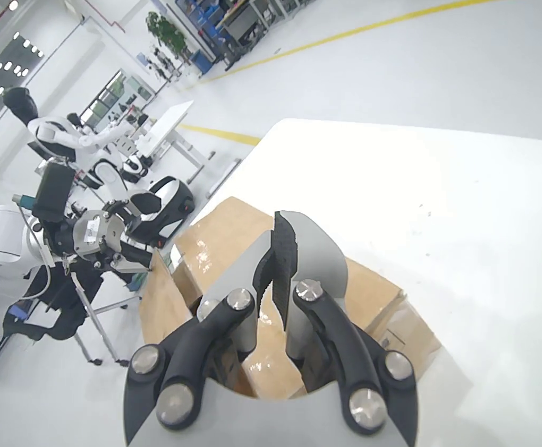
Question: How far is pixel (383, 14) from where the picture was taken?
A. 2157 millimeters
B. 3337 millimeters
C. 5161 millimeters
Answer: A

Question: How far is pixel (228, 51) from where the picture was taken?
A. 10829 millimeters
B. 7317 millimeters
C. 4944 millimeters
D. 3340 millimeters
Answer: C

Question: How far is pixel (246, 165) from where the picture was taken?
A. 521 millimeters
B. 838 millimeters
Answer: B

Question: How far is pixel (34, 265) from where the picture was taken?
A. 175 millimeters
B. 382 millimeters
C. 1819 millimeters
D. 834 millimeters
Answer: B

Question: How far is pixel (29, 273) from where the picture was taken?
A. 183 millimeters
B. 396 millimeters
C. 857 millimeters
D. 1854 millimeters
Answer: B

